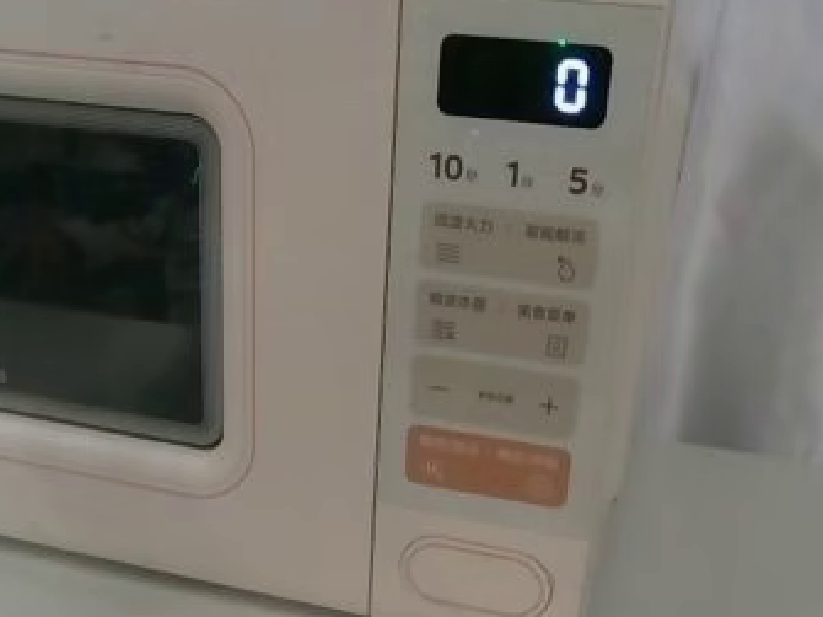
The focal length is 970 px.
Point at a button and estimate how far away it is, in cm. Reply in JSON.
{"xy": [480, 571], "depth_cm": 36.4}
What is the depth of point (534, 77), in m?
0.295
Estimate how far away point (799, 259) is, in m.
0.627
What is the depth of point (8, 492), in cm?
40.8
